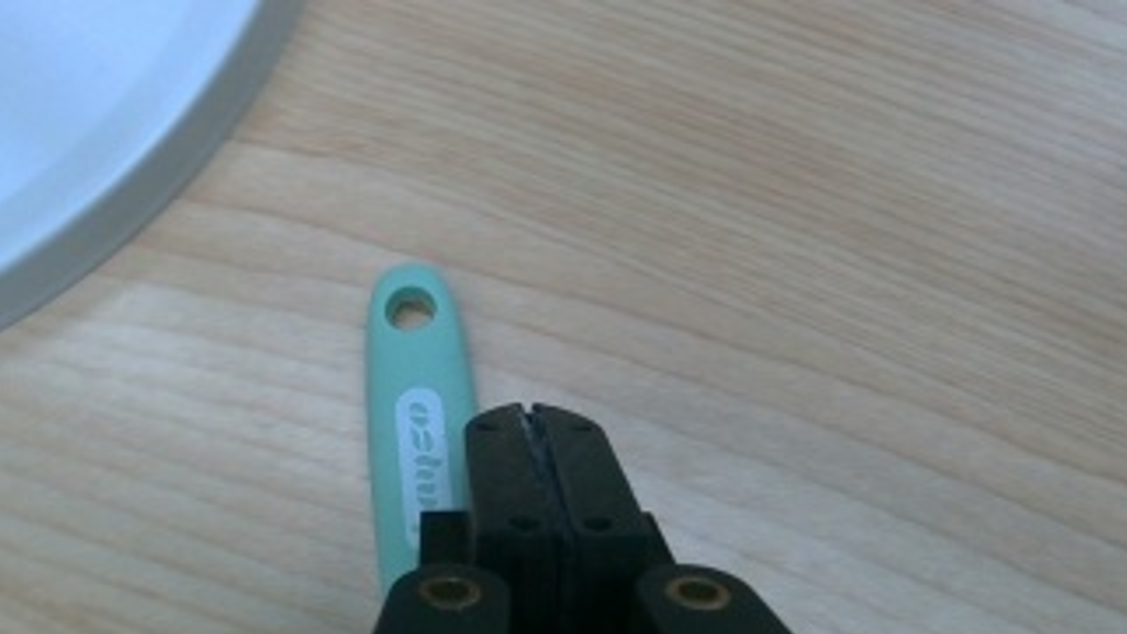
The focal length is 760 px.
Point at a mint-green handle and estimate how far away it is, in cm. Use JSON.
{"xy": [418, 422], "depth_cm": 9.6}
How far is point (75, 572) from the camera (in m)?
0.119
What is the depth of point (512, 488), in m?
0.084
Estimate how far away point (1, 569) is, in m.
0.120
